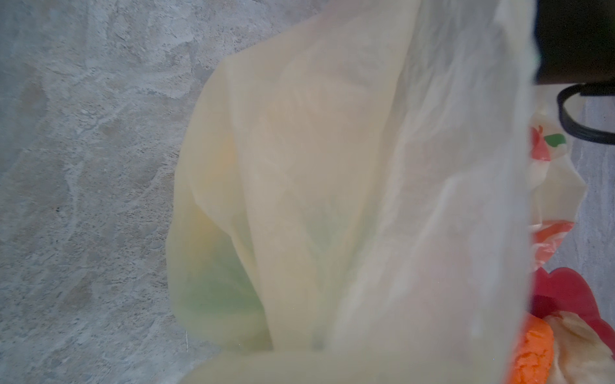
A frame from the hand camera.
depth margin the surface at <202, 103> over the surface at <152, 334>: 3.7 cm
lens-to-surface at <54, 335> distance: 12.0 cm
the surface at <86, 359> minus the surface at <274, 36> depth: -8.6 cm
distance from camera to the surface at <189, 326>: 14.3 cm
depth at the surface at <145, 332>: 13.5 cm
